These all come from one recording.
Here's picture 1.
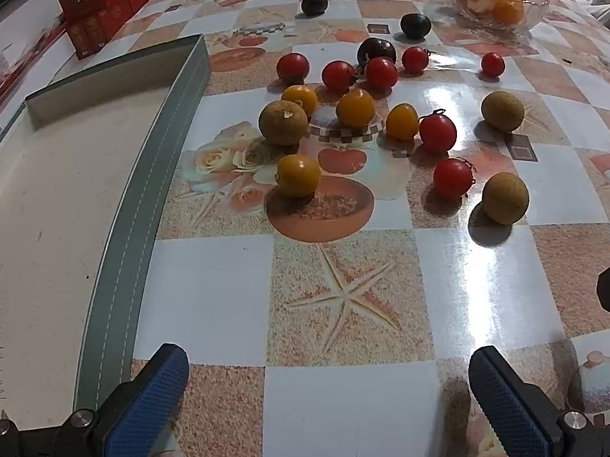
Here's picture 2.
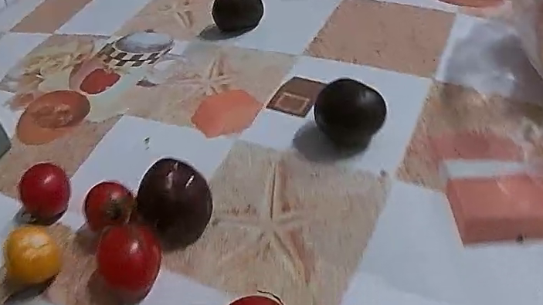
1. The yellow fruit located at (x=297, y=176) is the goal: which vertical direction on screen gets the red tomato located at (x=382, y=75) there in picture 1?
down
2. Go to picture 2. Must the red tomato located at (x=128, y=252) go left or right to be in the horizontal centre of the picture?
right
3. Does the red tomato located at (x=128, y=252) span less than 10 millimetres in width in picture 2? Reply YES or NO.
NO
